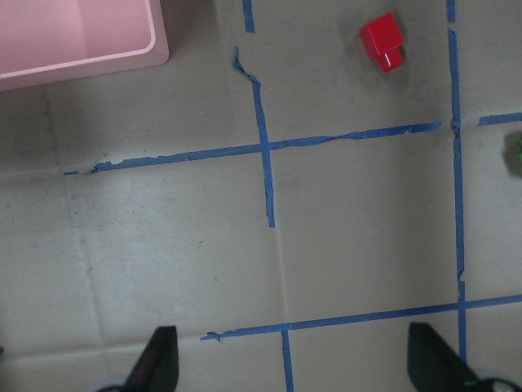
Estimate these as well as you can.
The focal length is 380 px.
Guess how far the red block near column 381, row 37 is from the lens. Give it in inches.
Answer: It's 16.6 inches away.
